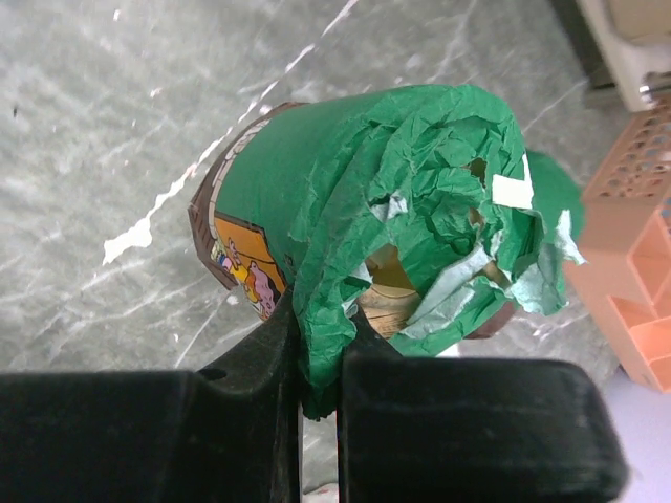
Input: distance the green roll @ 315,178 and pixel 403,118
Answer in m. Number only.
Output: 0.029
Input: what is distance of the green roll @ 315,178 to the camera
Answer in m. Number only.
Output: 0.114
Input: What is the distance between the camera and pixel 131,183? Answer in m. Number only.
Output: 0.266
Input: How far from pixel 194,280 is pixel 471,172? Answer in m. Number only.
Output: 0.221
